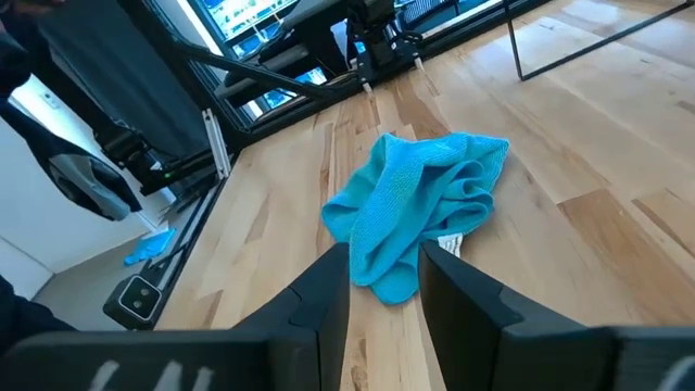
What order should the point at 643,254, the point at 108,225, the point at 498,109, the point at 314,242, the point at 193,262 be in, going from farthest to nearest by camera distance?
the point at 108,225 → the point at 193,262 → the point at 498,109 → the point at 314,242 → the point at 643,254

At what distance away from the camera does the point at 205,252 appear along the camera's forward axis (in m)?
0.499

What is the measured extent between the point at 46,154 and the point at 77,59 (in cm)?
84.5

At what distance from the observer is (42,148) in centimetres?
225.5

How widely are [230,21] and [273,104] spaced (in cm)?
293.1

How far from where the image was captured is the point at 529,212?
29.7 centimetres

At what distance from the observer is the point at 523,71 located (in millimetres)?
481

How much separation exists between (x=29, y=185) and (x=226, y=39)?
200.0cm

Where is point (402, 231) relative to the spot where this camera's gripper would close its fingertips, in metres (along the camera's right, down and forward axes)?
(0.030, 0.011, 0.188)

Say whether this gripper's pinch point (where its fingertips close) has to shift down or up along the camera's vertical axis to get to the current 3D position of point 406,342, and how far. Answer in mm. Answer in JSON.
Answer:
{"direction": "down", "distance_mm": 89}

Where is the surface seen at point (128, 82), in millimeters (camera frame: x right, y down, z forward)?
(-1826, -923, 2824)

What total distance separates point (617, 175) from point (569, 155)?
4.8 centimetres

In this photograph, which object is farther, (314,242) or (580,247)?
(314,242)

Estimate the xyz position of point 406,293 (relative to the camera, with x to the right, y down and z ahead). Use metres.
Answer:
(0.041, 0.077, 0.280)

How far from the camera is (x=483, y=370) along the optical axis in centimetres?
6.5

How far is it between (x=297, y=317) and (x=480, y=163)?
0.317 meters

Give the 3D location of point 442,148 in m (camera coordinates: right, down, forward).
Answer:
(0.080, -0.044, 0.322)

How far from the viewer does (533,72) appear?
1.529 ft

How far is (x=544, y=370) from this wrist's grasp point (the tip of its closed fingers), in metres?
0.064

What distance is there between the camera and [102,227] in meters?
3.014

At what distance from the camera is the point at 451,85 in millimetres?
547

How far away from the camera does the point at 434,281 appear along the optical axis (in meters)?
0.088

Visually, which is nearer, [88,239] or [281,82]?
[281,82]

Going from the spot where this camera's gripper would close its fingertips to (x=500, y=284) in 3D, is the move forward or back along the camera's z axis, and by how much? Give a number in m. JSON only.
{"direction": "back", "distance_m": 0.033}

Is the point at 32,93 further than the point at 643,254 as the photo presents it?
Yes

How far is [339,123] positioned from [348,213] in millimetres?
284

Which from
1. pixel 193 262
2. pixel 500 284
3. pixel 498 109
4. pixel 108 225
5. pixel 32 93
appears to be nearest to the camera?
pixel 500 284
